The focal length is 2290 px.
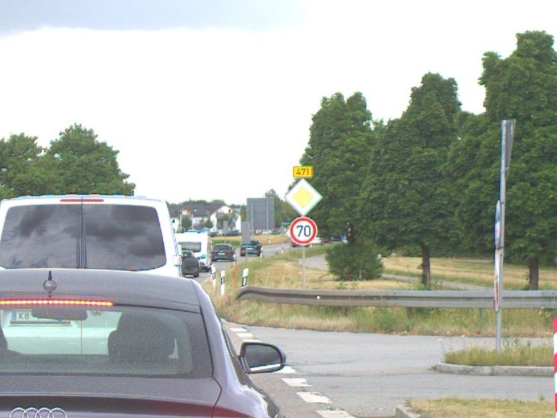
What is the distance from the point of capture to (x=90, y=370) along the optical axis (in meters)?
7.43

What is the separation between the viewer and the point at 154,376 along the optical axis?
7.86 metres

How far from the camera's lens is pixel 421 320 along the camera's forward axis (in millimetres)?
41572

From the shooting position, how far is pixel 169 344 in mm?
7869

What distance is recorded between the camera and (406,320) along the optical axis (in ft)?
137

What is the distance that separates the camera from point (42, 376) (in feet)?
25.1
